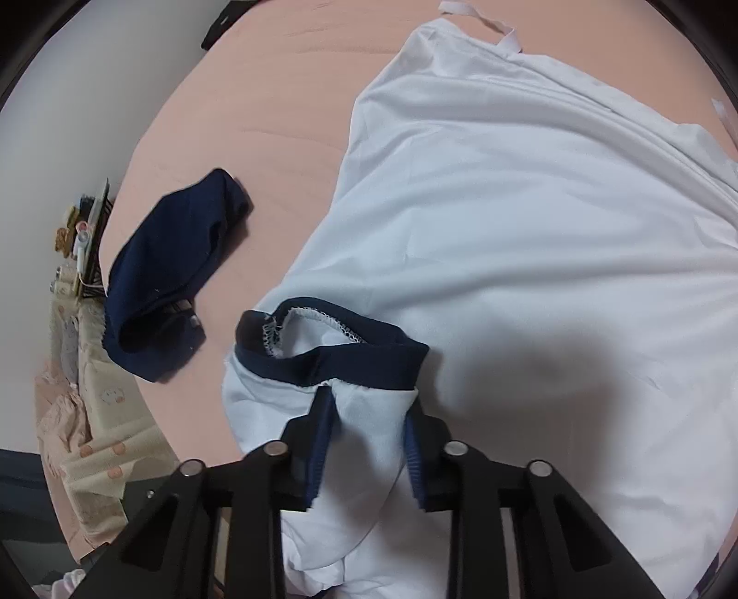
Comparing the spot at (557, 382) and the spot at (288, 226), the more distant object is the spot at (288, 226).
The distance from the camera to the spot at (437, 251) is 121 mm.
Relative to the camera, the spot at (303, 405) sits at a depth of 114 mm.
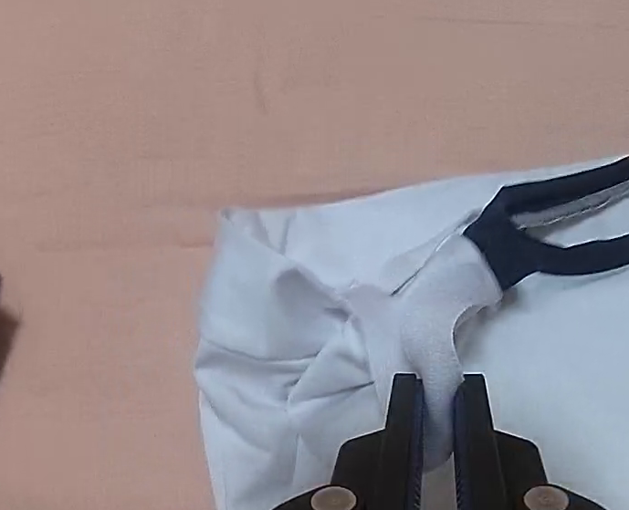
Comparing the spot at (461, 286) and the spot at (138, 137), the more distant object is the spot at (138, 137).
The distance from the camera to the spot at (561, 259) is 155 mm.
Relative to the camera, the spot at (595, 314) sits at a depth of 154 mm.
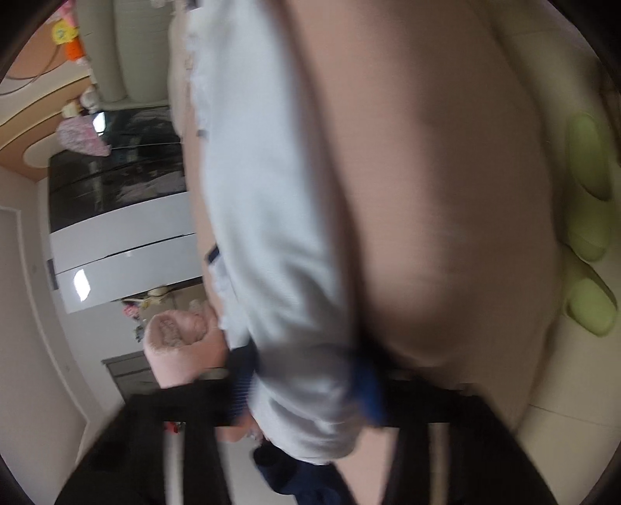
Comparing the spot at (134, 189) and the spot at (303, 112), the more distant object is the spot at (134, 189).
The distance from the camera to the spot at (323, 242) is 91 mm.
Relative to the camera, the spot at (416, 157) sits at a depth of 63 mm.
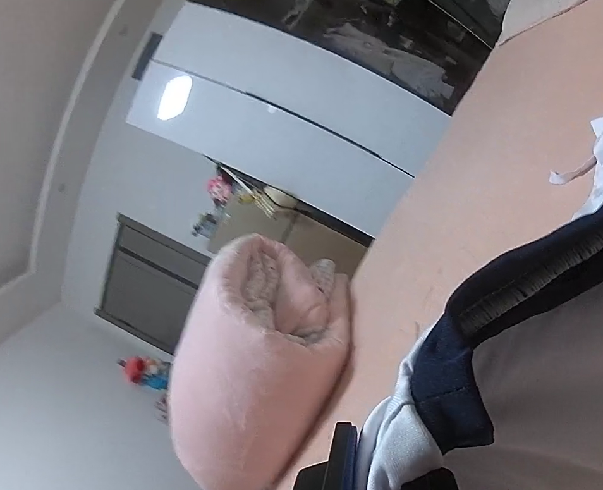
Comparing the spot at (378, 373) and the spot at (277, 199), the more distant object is the spot at (277, 199).
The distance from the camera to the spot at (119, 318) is 2792 mm.
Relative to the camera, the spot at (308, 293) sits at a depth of 1069 mm.
